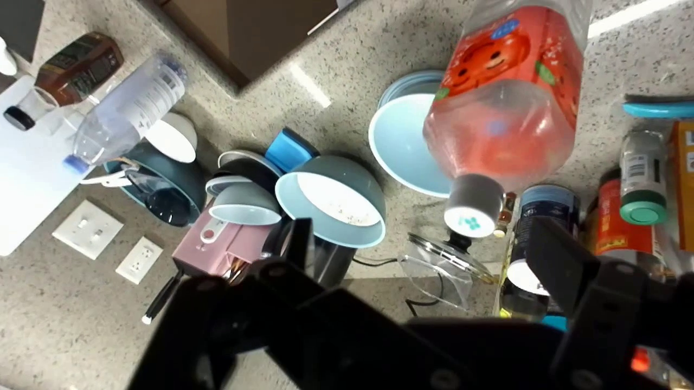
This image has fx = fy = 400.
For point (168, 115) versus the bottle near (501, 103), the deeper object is point (168, 115).
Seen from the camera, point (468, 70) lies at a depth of 27.1 centimeters.
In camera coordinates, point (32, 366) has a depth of 93.5 centimeters.
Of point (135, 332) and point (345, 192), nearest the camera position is point (345, 192).
